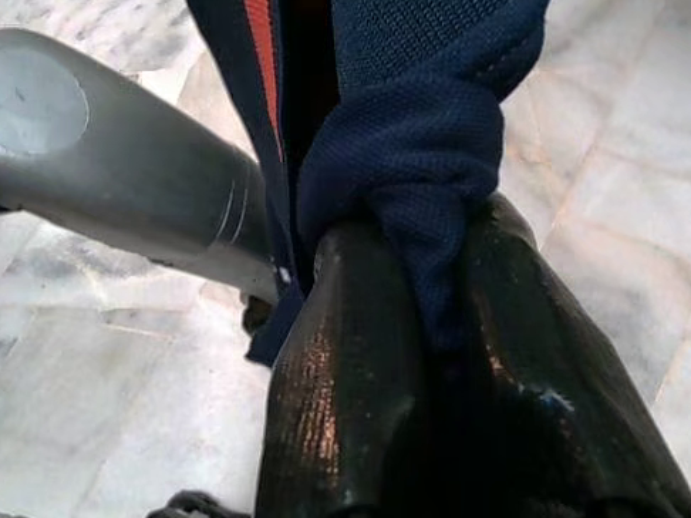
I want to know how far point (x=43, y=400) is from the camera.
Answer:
89.4 cm.
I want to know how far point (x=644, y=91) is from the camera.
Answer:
104.7 cm.
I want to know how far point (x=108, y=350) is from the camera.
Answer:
90.6 cm.
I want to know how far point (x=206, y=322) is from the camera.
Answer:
89.6 cm.
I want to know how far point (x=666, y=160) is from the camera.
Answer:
95.9 cm.
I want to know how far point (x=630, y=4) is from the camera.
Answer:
116.8 cm.
